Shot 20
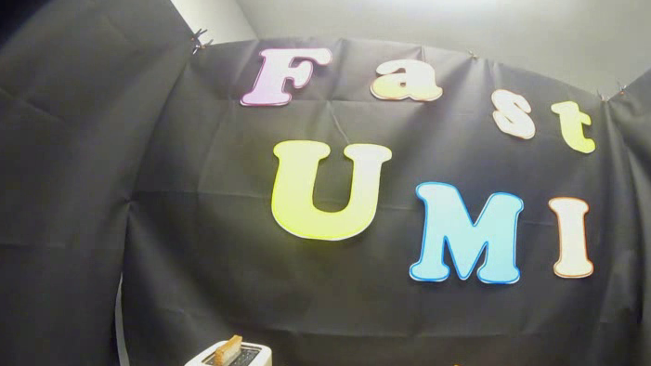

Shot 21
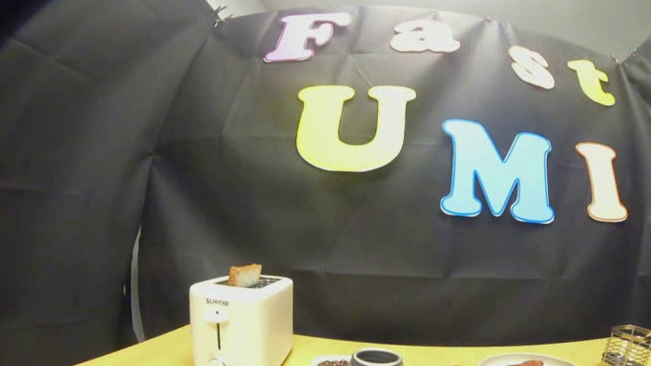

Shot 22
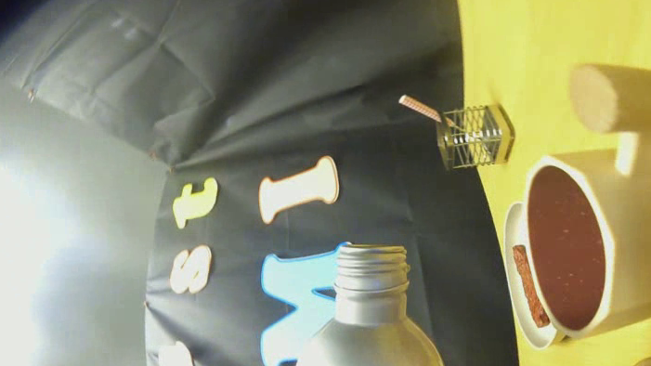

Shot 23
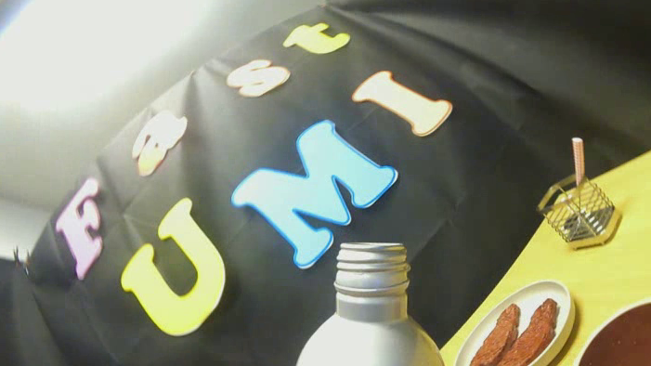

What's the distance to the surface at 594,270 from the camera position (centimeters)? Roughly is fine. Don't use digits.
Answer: twenty-five centimetres
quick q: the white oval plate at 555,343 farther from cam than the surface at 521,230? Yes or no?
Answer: no
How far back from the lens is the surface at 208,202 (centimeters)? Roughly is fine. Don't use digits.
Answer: seventy-three centimetres
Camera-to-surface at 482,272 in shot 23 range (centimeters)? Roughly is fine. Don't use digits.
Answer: fifty-five centimetres
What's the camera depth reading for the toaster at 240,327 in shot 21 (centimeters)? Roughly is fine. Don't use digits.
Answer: thirty-four centimetres
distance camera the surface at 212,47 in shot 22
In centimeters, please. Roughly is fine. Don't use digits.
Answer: eighty-seven centimetres
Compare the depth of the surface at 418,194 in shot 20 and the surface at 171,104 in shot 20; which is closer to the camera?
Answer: the surface at 418,194 in shot 20
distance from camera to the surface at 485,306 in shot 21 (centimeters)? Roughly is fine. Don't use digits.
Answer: fifty-seven centimetres
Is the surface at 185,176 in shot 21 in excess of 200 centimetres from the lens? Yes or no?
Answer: no
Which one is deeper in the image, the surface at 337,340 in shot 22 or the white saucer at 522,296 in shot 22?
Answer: the white saucer at 522,296 in shot 22
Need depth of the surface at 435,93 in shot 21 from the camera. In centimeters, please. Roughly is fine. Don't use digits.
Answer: eighty centimetres
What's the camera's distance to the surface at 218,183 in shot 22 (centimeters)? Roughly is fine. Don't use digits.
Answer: one hundred fourteen centimetres
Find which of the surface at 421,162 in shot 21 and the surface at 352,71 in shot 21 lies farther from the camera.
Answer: the surface at 352,71 in shot 21
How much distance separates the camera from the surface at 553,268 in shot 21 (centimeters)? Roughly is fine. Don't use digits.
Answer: fifty-seven centimetres
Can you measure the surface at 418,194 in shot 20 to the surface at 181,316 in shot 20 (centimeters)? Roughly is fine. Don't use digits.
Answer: seventy-five centimetres
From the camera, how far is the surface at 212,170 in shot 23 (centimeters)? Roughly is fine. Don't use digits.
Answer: seventy-eight centimetres
